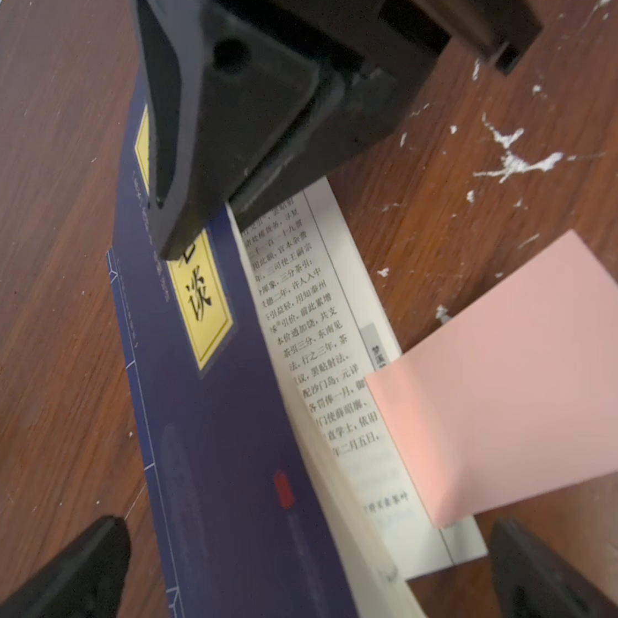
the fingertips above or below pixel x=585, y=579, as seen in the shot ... above
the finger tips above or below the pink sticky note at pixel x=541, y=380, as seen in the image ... below
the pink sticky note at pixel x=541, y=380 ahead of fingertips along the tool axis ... 31 mm
